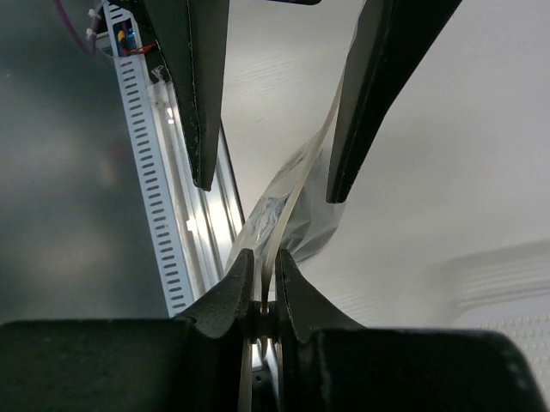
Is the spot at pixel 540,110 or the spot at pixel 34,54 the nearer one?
the spot at pixel 540,110

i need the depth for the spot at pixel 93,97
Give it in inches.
about 19.1 inches

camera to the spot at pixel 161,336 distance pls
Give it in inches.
about 1.3 inches

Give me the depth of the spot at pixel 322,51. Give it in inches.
about 17.6 inches

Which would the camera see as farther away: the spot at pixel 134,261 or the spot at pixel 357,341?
the spot at pixel 134,261

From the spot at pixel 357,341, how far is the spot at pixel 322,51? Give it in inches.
about 18.6 inches

